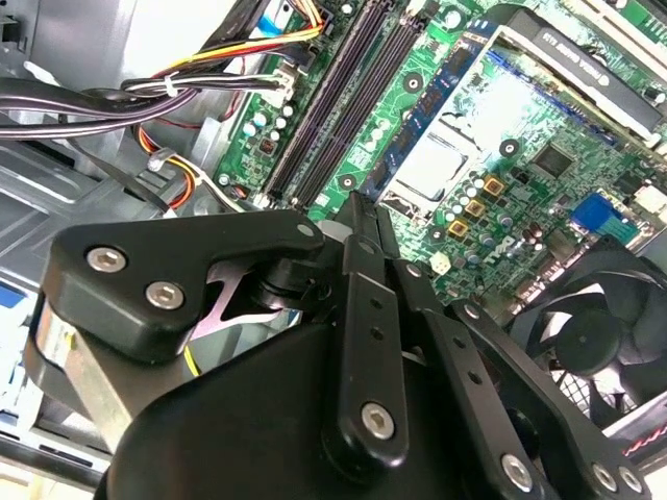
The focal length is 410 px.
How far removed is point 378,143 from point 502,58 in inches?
3.33

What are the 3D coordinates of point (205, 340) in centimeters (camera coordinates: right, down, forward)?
(-9.7, 7.2, 31.8)

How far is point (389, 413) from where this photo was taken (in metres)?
0.067

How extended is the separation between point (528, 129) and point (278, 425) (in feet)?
0.830

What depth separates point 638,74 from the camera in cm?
23.4

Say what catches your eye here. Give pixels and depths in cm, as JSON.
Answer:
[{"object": "black fan", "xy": [594, 333], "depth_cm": 21.1}]

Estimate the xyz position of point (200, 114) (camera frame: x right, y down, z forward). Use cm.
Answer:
(-8.9, -9.0, 27.9)

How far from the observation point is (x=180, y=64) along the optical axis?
200mm

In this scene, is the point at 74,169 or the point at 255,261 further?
the point at 74,169

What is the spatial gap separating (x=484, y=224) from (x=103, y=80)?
27.9cm

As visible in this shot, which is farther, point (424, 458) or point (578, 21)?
point (578, 21)

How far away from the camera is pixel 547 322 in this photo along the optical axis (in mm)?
259

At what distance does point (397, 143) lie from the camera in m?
0.191

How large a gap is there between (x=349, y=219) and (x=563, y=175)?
19.0 centimetres

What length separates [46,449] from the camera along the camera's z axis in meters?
0.205

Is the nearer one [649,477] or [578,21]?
[649,477]

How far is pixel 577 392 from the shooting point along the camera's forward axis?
0.211m

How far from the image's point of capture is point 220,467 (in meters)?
0.055
